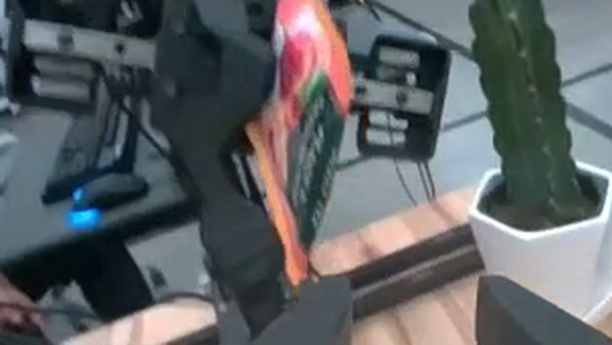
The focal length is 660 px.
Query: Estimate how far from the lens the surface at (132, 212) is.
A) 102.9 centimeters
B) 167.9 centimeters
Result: A
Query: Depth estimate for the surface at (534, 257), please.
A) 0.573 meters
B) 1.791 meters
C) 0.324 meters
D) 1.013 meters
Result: A
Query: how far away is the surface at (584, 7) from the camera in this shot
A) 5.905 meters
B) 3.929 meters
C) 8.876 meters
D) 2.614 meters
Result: B
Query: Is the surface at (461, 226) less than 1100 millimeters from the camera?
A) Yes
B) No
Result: A
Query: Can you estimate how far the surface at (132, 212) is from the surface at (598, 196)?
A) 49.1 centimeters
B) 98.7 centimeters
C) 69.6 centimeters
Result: C
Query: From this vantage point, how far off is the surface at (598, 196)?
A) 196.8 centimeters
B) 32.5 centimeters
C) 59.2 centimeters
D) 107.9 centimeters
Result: C
